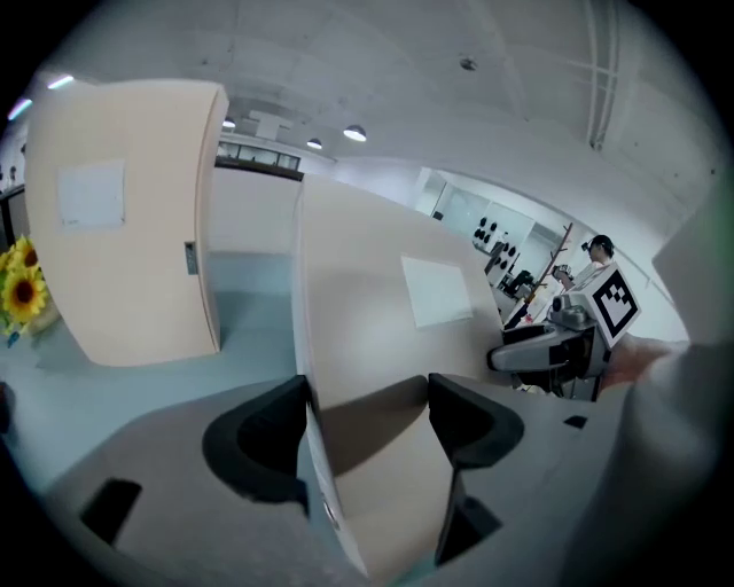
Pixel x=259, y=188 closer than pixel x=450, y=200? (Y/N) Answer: Y
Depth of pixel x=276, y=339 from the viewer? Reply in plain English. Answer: I'd estimate 28.2 cm.
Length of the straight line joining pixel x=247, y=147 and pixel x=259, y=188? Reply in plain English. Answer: It comes to 747.6 cm.
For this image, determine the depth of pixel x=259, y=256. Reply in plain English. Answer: It's about 48.3 cm away.
